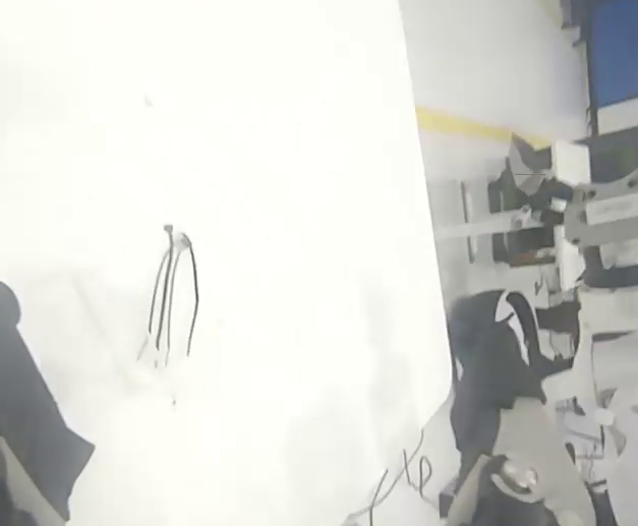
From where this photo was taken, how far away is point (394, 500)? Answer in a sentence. It's about 191.7 cm away.
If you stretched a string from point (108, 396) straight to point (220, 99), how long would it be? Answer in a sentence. It's about 24.7 cm.
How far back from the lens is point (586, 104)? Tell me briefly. Roughly 608.7 cm.
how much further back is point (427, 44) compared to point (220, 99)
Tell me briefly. Around 240.0 cm, I think.
